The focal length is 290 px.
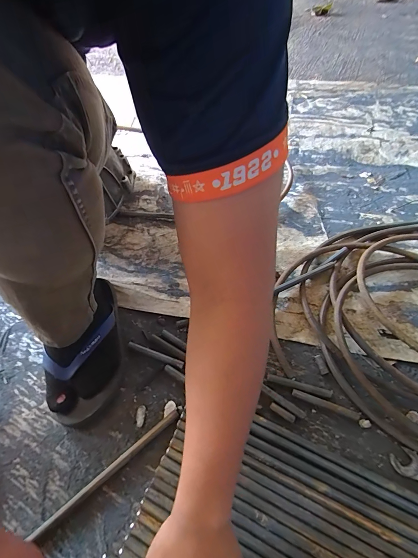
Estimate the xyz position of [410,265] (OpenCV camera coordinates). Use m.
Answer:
(0.364, -0.025, 0.518)

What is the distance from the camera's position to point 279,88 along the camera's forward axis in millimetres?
181

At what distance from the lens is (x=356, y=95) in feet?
3.12

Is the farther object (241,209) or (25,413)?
(25,413)

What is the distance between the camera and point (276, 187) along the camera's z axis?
0.21 metres

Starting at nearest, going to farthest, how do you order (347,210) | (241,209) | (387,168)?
(241,209), (347,210), (387,168)

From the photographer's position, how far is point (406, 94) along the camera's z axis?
0.94 m

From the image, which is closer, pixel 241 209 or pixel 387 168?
pixel 241 209

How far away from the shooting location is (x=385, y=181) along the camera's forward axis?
70.8 centimetres

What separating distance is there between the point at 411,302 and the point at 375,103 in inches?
29.70

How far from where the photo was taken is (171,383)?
0.44 m

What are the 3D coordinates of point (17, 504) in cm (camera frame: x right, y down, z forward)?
(-24.0, 28.3, 35.9)

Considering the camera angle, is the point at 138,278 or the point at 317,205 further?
the point at 317,205

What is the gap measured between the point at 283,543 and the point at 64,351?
0.37 meters

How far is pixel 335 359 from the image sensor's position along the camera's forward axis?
43.6 centimetres

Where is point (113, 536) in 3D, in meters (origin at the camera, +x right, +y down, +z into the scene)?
(-0.112, 0.302, 0.335)

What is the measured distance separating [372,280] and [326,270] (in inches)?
3.24

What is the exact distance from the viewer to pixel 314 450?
0.37 metres

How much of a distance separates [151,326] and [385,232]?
19.79 inches

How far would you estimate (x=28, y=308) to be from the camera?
0.29m

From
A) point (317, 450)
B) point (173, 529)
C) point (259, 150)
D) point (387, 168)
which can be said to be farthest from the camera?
point (387, 168)

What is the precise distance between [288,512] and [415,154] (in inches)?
33.83

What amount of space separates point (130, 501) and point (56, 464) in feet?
0.38
